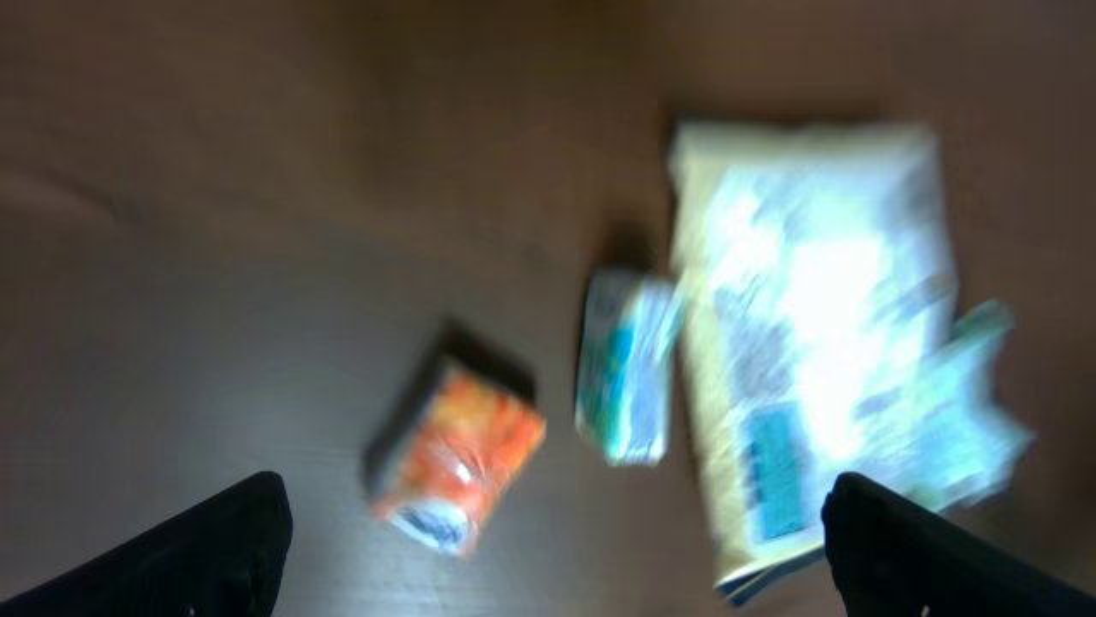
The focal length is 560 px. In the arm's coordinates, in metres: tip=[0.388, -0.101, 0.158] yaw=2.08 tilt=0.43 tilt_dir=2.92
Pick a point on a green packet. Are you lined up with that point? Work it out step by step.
Green packet: at (634, 300)
Where the gripper would land: (444, 331)
Error right in the image ≈ 0.072 m
Error up in the image ≈ 0.018 m
Image right, in the arm's axes = (cos(yaw), sin(yaw)) = (cos(2.08), sin(2.08)) = (-0.487, 0.873)
Image up, in the arm's axes = (-sin(yaw), cos(yaw)) = (-0.873, -0.487)
Move = error right × image right + error up × image up = 0.072 × (-0.487, 0.873) + 0.018 × (-0.873, -0.487) = (-0.051, 0.054) m
New position = tip + move = (0.388, -0.101) + (-0.051, 0.054) = (0.337, -0.047) m
Length of the move = √((-0.051)² + 0.054²) = 0.074 m
Lined up (within 0.02 m)? 0.074 ≥ 0.02, so no
